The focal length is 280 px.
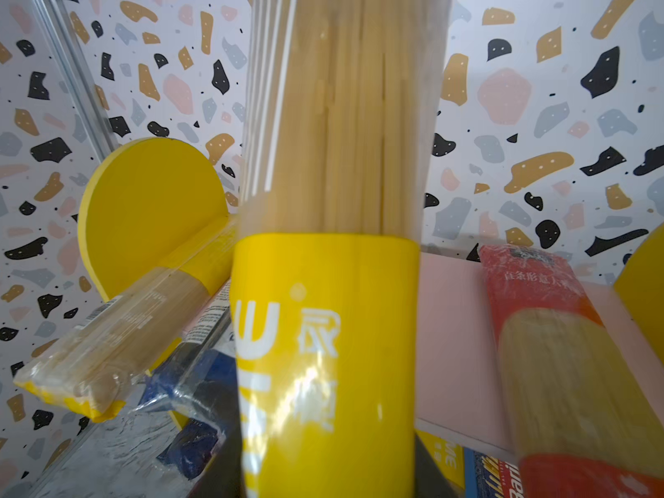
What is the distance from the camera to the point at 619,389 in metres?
0.18

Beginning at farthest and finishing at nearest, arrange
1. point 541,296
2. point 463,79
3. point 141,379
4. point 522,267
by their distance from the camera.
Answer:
point 463,79, point 522,267, point 541,296, point 141,379

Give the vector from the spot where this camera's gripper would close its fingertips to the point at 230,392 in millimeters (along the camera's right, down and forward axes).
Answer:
(-67, 44, 98)

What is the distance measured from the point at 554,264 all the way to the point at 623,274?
0.07 meters

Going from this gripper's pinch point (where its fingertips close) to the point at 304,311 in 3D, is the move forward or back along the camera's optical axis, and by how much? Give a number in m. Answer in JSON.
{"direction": "back", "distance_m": 0.040}

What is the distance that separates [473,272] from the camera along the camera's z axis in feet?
1.05

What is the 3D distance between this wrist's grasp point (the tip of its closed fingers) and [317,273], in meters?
0.06

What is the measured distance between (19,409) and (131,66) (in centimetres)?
62.8

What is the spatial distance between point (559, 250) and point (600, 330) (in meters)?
0.24

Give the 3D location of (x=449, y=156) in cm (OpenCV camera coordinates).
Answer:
(16.5, -12.3, 40.1)

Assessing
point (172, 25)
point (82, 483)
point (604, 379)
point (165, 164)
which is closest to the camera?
point (604, 379)

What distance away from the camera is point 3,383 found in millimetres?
477

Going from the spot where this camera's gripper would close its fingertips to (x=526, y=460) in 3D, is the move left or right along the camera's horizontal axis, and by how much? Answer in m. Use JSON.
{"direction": "right", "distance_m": 0.114}

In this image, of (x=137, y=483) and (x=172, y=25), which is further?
(x=137, y=483)

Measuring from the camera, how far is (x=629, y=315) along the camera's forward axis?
270 millimetres

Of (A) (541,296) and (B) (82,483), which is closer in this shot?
(A) (541,296)

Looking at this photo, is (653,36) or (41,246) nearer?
(653,36)

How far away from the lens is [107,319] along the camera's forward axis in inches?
8.95

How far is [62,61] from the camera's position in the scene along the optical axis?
18.50 inches

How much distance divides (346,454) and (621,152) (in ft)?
1.54

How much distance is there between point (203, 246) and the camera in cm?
31.7

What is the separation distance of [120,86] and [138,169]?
340 mm

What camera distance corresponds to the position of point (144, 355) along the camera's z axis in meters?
0.22

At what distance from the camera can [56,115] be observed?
0.49m

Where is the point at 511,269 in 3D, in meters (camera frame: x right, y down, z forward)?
(0.171, 0.019, 0.274)

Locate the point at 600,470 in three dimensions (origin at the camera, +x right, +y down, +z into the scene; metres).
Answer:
(0.132, 0.102, 0.143)

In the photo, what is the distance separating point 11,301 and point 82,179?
238 millimetres
